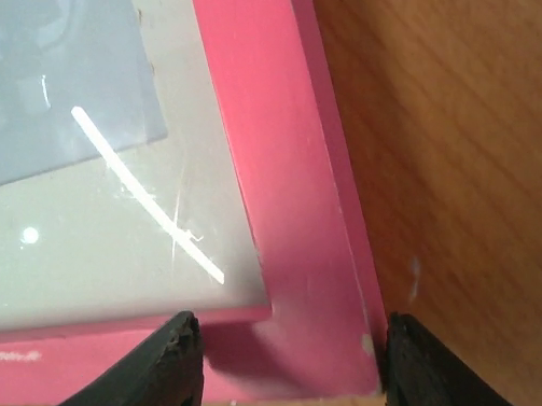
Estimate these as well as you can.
The camera depth at the surface at (406,157) is 3.7 inches.
Going straight from the surface at (406,157) to the pale mat seen at (74,241) covers 3.9 inches.
Relative to the camera, the pale mat seen at (74,241) sits at a depth of 5.1 inches.
The distance from the camera to the surface at (407,404) is 3.1 inches.
The distance from the camera to the surface at (205,236) comes out to 4.5 inches.
In this image, the depth of the surface at (274,201) is roughly 3.5 inches.
